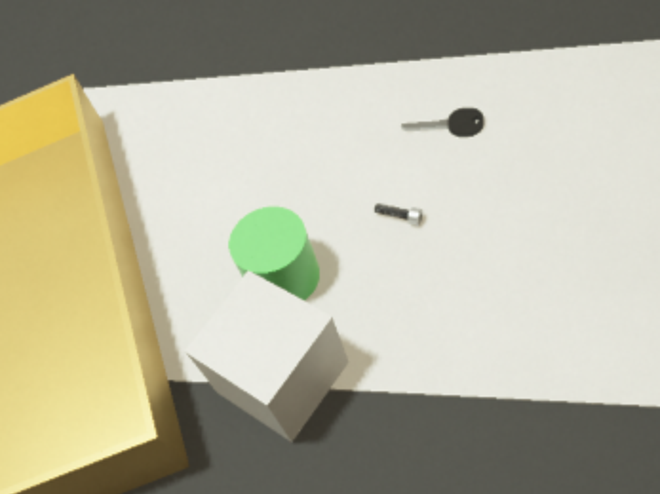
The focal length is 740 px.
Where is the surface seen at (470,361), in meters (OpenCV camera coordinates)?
(0.065, 0.055, 0.356)

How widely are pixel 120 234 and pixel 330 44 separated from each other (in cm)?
19.4

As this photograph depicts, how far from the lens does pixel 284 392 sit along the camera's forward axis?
317 millimetres

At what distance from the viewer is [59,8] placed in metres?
0.580

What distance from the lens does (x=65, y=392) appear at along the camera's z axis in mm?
380

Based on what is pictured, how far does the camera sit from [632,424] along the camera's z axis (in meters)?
0.331

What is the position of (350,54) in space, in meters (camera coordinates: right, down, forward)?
(0.012, -0.124, 0.488)

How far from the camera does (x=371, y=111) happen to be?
45.5cm

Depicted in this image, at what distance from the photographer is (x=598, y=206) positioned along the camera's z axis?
39.2 cm

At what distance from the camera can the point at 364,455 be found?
13.43 inches

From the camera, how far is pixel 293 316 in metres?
0.329
